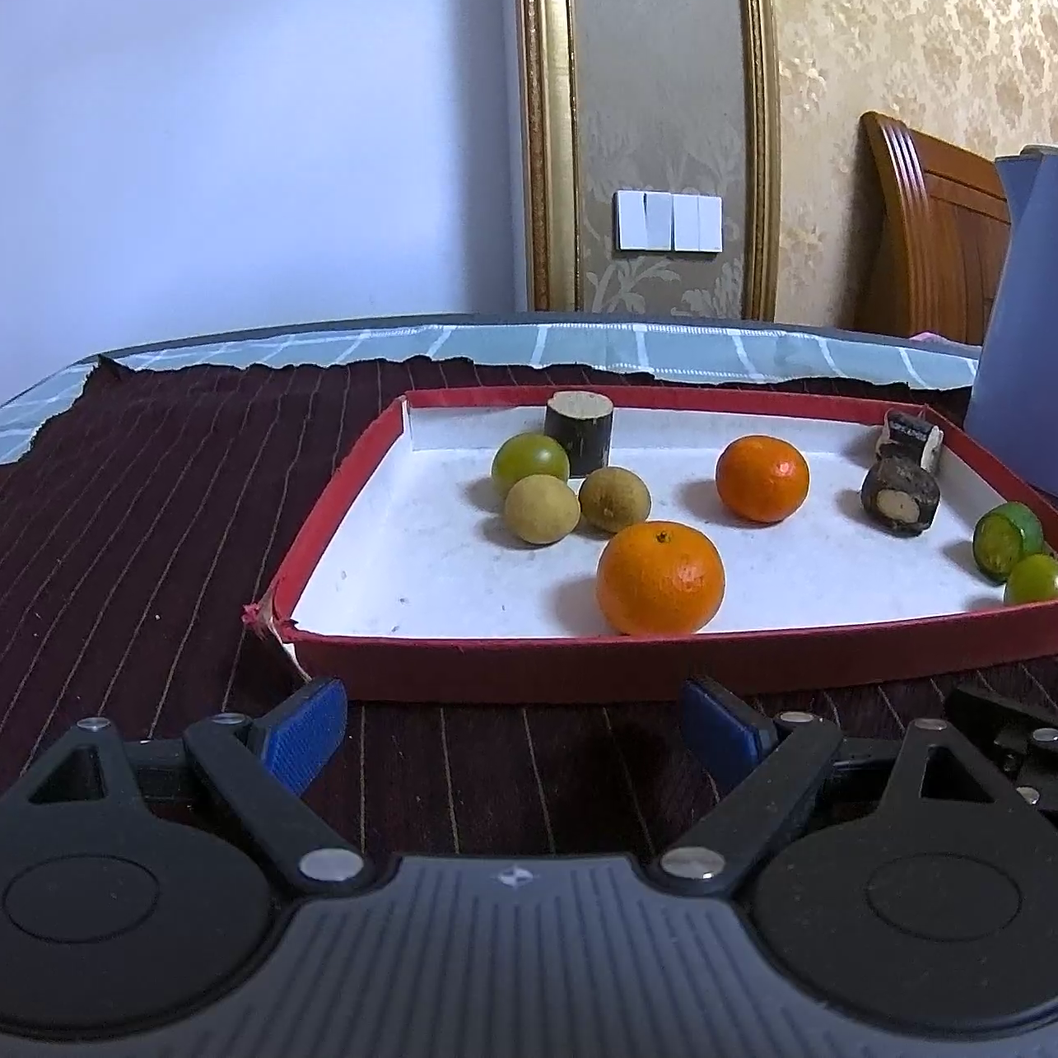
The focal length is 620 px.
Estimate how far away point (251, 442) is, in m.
0.365
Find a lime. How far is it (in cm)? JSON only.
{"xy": [1006, 535], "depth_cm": 20.5}
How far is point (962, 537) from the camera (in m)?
0.247
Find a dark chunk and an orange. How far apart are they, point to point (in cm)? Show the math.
Dark chunk: at (901, 495), depth ~ 24.0 cm
Orange: at (659, 572), depth ~ 18.8 cm
Gap in the image plane ~ 13.4 cm
Depth gap = 24.0 - 18.8 = 5.2 cm
Straight-line distance = sqrt(gap in the image plane**2 + depth gap**2) = sqrt(13.4**2 + 5.2**2) = 14.4 cm
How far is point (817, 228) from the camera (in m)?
0.899
